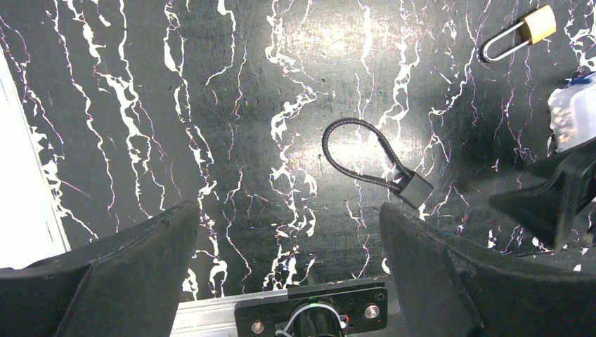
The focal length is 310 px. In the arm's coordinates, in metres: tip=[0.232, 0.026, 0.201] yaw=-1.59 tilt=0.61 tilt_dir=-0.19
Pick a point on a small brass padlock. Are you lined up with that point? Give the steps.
Small brass padlock: at (539, 24)
Spot straight below the gripper: (269, 141)
Error right in the image ~ 0.277 m
Error up in the image ~ 0.120 m
Image right, in the arm's axes = (cos(yaw), sin(yaw)) = (cos(-1.59), sin(-1.59)) = (-0.019, -1.000)
Image up, in the arm's axes = (-sin(yaw), cos(yaw)) = (1.000, -0.019)
Move = error right * image right + error up * image up = 0.277 * (-0.019, -1.000) + 0.120 * (1.000, -0.019) = (0.115, -0.279) m
Target = tip + move = (0.232, 0.026) + (0.115, -0.279) = (0.347, -0.253) m
Distance to move = sqrt(0.115**2 + (-0.279)**2) = 0.302 m
Lined up (within 0.02 m)? 0.302 >= 0.02, so no
